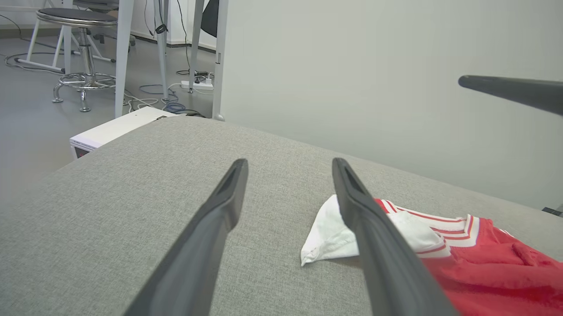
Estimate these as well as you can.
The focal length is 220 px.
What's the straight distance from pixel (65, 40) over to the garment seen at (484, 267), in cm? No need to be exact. about 195 cm
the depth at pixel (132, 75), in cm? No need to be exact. about 165 cm
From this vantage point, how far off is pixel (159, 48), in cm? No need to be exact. about 123 cm
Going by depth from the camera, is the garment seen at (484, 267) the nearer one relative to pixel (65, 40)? yes
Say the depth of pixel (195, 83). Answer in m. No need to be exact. about 1.67 m
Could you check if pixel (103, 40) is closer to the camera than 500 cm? yes
